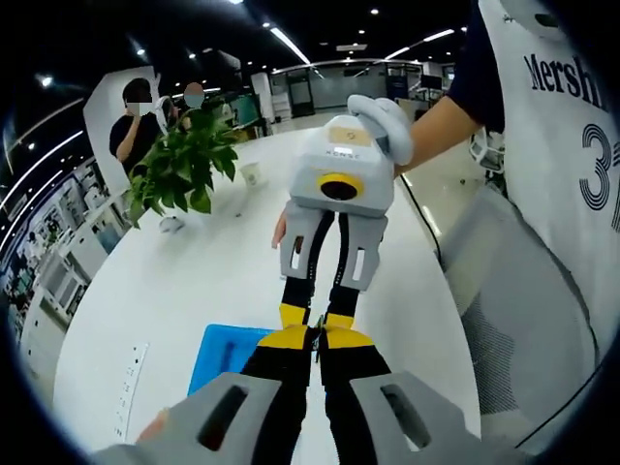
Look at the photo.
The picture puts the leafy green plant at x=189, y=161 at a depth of 15 in.
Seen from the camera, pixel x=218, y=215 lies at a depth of 24 in.
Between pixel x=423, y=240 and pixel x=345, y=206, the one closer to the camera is pixel x=345, y=206.
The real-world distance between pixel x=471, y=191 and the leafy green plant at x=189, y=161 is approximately 103 in.
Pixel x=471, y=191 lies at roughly 73 in from the camera.
